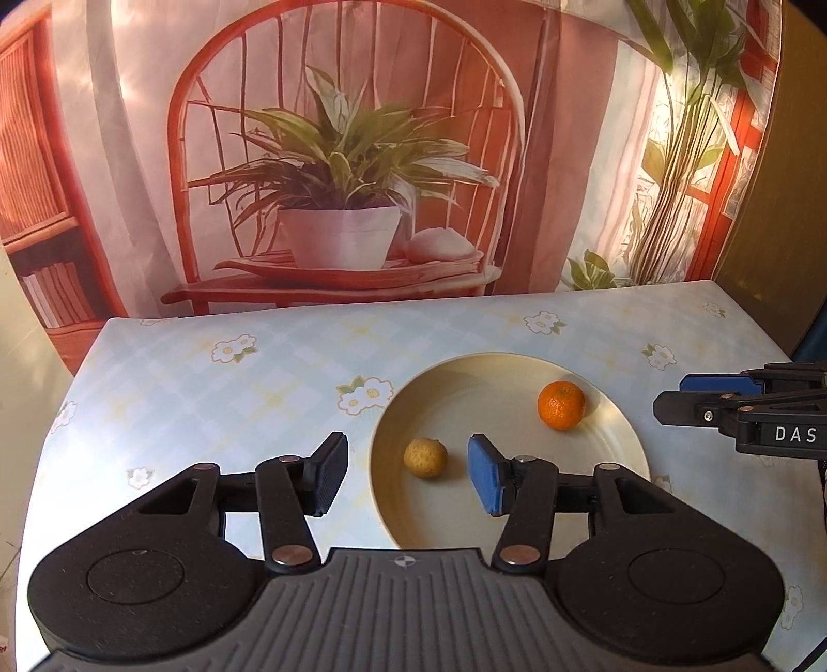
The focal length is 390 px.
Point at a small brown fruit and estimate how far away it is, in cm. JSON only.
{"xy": [425, 458], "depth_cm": 23.6}
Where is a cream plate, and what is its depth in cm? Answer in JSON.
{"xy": [610, 429], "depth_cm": 26.6}
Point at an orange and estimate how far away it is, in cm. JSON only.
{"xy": [561, 405], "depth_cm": 26.7}
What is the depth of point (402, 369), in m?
0.331
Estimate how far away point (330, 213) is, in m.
0.419
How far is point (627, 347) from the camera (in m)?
0.364
